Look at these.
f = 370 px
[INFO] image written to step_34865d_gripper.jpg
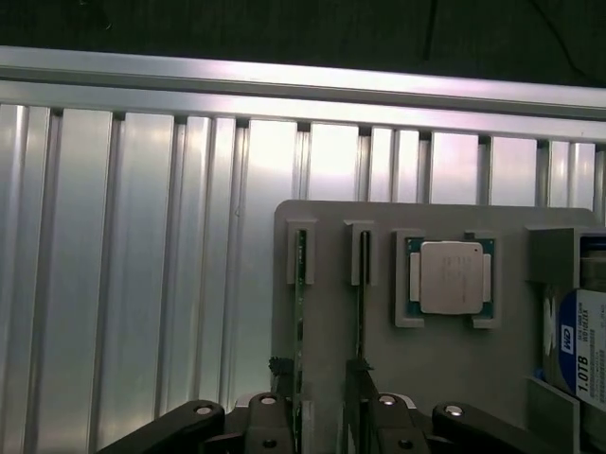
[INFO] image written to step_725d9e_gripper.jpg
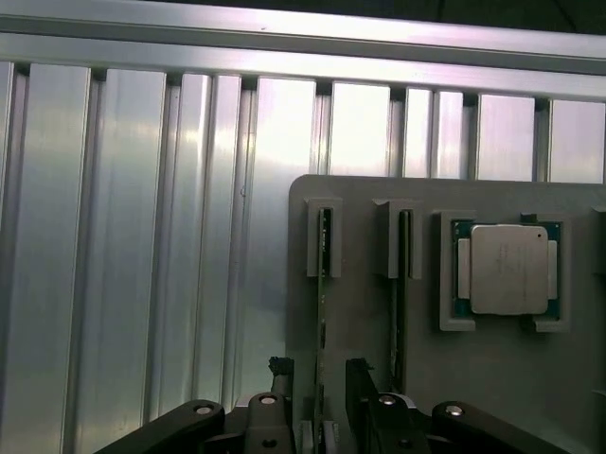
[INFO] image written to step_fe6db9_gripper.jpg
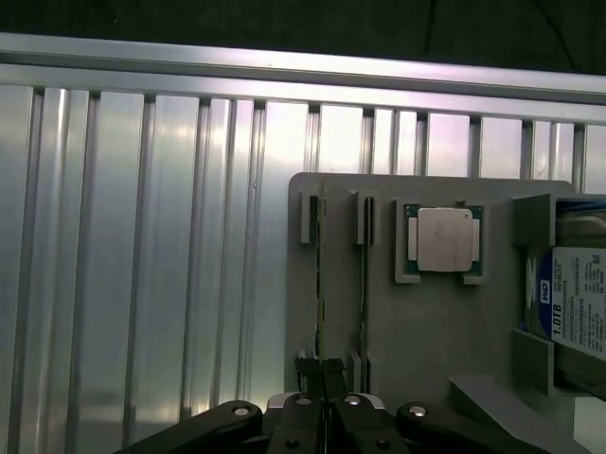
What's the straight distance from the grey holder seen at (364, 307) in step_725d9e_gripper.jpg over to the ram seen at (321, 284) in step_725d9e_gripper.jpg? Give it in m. About 0.025m.
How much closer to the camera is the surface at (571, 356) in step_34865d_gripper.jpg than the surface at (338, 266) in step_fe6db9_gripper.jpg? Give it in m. 0.056m.
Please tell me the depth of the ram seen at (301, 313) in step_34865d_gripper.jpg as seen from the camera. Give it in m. About 0.218m.
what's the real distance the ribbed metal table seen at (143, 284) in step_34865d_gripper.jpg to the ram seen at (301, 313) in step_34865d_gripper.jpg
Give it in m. About 0.102m.
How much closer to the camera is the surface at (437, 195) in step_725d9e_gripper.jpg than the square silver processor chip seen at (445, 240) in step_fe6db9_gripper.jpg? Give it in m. 0.059m.
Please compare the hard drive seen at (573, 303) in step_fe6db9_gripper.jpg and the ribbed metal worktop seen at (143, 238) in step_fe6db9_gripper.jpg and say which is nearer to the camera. The hard drive.
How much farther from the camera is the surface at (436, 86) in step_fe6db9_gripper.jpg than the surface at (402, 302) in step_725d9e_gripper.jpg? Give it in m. 0.108m.
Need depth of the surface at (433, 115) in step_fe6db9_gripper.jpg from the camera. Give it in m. About 0.273m.
